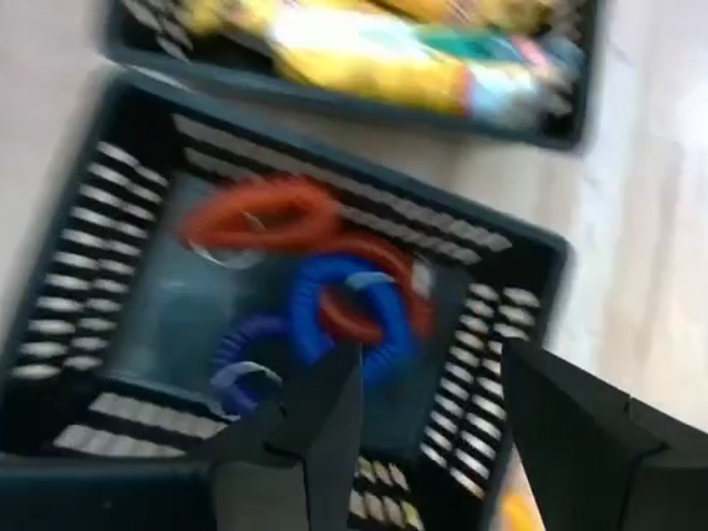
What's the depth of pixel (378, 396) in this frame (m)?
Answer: approx. 0.200 meters
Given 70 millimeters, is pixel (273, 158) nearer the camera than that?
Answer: no
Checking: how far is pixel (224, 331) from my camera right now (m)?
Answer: approx. 0.191 meters
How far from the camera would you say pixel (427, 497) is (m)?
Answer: approx. 0.174 meters
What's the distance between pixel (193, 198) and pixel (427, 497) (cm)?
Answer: approx. 14.4 centimeters
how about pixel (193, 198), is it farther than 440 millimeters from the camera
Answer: no
